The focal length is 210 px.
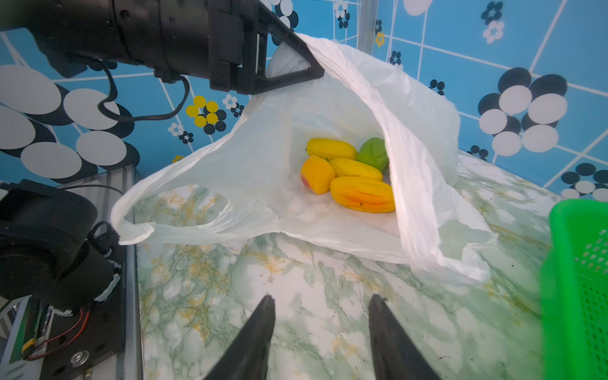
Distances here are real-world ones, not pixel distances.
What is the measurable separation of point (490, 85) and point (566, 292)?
455 millimetres

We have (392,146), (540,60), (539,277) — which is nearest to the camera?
(392,146)

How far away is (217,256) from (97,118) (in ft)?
1.292

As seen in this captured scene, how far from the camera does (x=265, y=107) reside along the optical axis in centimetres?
24.2

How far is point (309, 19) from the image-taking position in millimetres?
581

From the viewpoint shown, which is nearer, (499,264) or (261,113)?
(261,113)

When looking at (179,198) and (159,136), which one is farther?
(159,136)

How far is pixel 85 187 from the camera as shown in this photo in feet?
1.486

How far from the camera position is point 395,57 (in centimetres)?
65.6

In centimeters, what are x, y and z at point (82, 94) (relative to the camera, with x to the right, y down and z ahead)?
(-46.2, -16.2, 41.0)

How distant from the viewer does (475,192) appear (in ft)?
1.423

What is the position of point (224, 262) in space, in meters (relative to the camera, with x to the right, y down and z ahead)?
(-0.149, 0.114, 0.328)

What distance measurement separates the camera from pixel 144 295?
11.56 inches

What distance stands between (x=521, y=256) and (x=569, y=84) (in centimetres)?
32.5

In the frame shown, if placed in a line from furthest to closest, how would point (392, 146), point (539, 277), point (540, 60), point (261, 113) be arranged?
1. point (540, 60)
2. point (539, 277)
3. point (261, 113)
4. point (392, 146)

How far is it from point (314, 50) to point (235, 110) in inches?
18.15

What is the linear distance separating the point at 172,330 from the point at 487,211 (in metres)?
0.528

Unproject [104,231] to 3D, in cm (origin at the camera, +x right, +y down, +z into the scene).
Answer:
(-34.8, 7.1, 34.1)

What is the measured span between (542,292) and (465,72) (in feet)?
1.519

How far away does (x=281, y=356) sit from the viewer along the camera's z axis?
0.797 feet

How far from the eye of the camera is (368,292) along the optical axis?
0.294 metres

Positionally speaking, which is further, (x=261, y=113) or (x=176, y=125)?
(x=176, y=125)

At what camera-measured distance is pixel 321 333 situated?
259 mm
